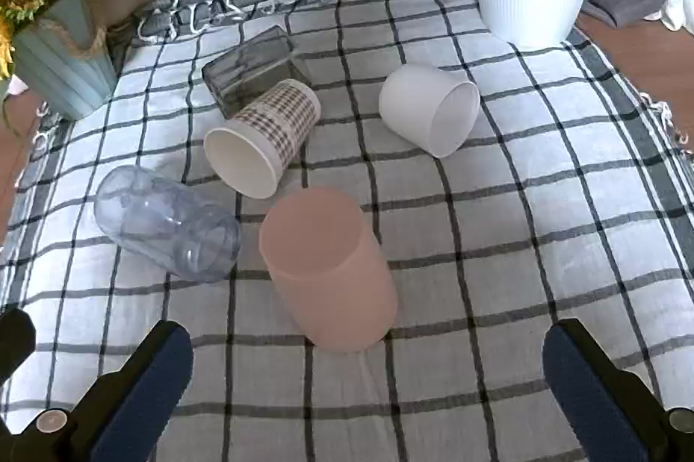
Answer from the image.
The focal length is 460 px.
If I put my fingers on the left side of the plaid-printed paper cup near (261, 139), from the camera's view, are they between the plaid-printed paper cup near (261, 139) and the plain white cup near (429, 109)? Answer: no
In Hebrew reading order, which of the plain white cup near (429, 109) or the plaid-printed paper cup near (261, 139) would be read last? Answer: the plaid-printed paper cup
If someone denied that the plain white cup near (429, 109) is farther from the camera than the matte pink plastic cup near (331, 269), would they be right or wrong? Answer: wrong
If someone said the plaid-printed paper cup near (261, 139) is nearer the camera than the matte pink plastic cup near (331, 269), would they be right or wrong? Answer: wrong
